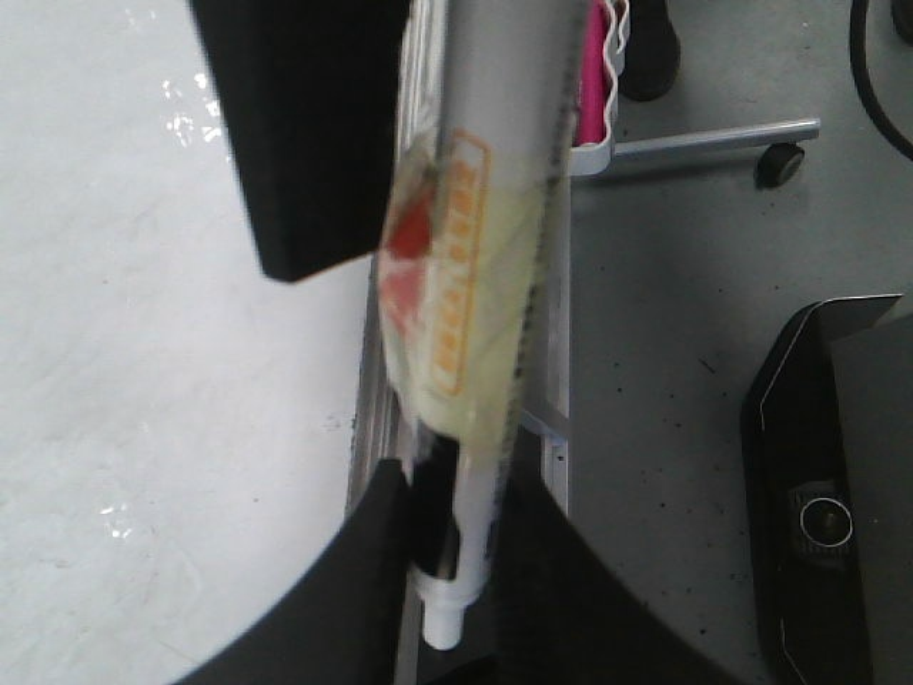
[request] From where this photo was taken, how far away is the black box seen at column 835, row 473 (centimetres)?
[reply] Somewhere near 75.0 cm.
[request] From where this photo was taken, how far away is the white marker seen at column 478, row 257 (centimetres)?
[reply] Somewhere near 8.3 cm.
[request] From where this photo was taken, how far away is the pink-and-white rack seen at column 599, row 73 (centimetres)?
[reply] Somewhere near 38.3 cm.
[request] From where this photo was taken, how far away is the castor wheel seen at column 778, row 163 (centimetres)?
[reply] Somewhere near 103.3 cm.
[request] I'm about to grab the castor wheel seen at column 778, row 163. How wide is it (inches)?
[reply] 2.2 in wide.
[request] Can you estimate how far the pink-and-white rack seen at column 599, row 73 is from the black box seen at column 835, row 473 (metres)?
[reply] Looks like 0.571 m.
